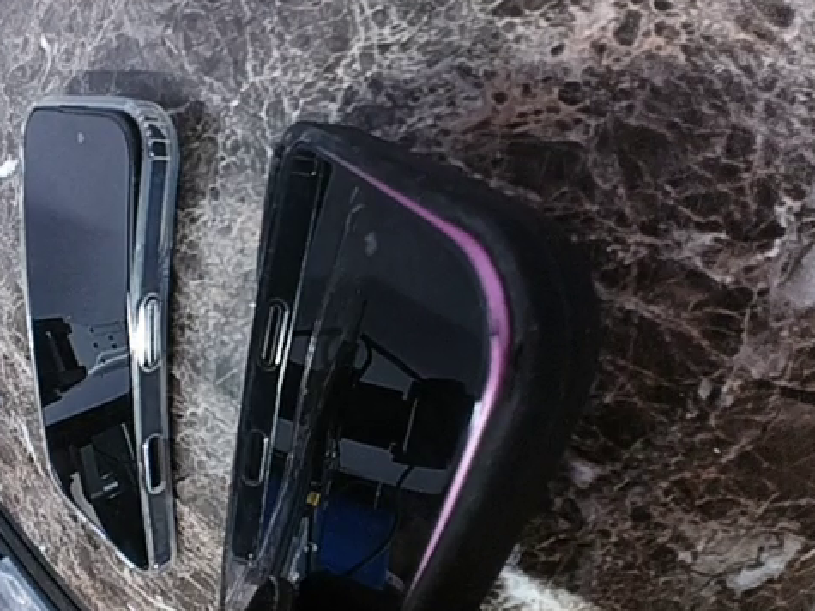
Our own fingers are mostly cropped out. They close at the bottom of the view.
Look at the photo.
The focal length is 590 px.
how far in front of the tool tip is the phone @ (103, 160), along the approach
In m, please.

about 0.075 metres

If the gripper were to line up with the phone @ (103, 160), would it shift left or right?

left

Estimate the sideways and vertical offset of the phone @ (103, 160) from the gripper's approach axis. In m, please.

left by 0.065 metres; up by 0.061 metres

